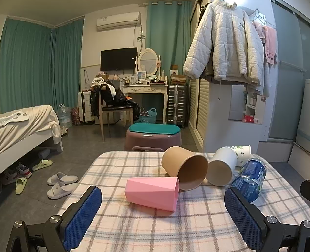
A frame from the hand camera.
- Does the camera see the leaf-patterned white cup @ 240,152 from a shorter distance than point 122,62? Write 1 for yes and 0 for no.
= 1
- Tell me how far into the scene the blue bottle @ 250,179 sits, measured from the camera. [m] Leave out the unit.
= 0.238
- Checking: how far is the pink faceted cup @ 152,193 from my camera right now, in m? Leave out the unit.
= 0.241
